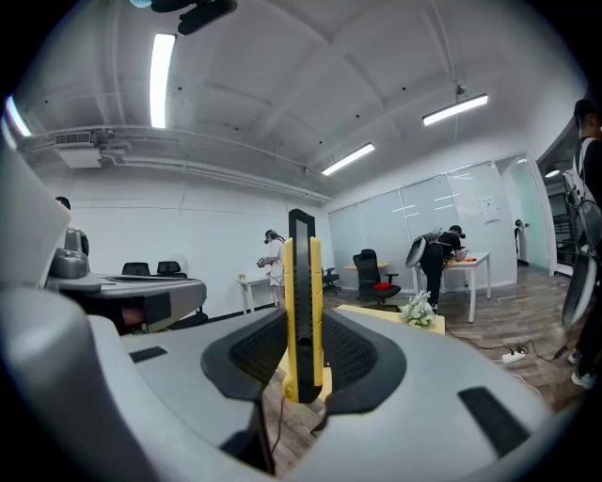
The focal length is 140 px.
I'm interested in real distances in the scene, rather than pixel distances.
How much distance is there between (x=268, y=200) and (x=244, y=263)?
62.37 inches

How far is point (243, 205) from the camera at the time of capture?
2892 mm

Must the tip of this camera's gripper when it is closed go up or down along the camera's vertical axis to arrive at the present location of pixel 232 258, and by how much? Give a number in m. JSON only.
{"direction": "down", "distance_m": 0.310}

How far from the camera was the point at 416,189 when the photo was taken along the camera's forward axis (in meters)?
2.504

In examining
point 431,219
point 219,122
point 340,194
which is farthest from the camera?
point 340,194

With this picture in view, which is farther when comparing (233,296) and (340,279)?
(340,279)

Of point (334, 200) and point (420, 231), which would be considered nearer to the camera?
point (420, 231)

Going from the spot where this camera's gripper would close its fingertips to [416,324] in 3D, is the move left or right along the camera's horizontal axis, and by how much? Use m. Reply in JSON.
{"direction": "right", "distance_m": 0.477}

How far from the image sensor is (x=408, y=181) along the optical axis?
2.617 metres

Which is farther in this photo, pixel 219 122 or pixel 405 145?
pixel 405 145

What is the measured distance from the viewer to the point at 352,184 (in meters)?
3.711

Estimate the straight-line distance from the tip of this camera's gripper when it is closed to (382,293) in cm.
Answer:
214.8

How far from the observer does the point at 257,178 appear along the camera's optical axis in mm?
2586

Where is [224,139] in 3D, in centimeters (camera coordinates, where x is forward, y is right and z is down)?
(170.7, -119.3, -149.7)

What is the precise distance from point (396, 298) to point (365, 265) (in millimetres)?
1244

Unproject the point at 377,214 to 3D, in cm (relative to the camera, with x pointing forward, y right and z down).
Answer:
(321.7, 179.2, -62.6)

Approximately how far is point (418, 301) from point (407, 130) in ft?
12.578

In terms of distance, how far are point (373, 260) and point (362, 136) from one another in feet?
9.080

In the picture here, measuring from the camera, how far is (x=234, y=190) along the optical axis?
2801 millimetres

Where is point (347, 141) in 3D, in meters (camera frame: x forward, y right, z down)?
(2.897, 1.025, -2.318)

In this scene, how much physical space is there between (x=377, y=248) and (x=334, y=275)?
4.503 feet

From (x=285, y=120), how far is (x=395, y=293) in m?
3.592

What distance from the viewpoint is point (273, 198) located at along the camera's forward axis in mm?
3448

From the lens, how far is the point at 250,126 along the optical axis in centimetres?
230.7

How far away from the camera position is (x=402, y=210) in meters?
2.769

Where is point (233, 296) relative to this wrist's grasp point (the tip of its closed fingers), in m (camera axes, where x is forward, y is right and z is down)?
(2.375, -1.351, 1.034)

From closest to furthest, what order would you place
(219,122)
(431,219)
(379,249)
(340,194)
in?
1. (219,122)
2. (431,219)
3. (379,249)
4. (340,194)
